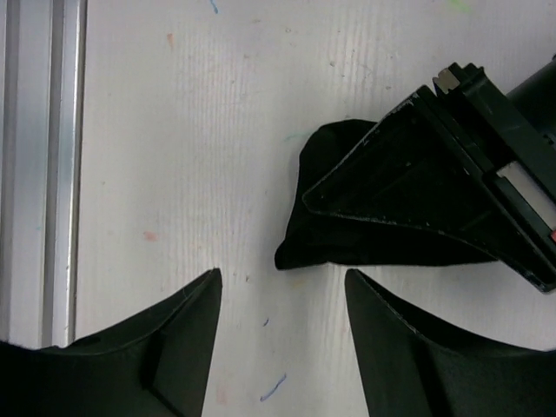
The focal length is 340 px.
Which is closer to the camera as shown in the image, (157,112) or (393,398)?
(393,398)

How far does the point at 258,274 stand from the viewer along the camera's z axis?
226 mm

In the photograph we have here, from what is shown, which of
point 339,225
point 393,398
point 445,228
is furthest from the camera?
point 339,225

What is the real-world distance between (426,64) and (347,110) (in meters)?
0.061

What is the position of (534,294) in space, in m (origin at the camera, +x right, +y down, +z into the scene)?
(0.167, 0.054, 0.226)

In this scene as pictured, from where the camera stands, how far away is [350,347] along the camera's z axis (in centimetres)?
22.7

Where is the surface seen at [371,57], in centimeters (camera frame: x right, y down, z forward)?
(5.7, -10.3, 22.4)

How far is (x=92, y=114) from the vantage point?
0.224 m

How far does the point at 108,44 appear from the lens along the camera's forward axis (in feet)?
0.733

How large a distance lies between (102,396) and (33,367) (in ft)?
0.051

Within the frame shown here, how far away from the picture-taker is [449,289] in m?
0.226

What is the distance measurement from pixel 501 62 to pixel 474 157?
132 mm

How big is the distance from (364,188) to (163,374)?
0.426ft

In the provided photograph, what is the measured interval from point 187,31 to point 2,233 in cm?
18.0

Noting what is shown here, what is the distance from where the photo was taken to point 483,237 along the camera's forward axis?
14.3 cm

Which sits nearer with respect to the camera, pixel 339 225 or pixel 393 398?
pixel 393 398

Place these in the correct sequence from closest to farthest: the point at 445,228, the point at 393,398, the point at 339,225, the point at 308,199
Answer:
the point at 393,398, the point at 445,228, the point at 308,199, the point at 339,225

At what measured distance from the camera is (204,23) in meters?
0.223

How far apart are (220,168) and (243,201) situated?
2.6cm

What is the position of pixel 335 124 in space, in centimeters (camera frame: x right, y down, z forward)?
(3.3, -5.8, 22.3)

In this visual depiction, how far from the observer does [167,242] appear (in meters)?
0.226

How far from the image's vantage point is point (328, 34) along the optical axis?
224 mm

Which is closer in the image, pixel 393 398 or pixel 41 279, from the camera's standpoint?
pixel 393 398
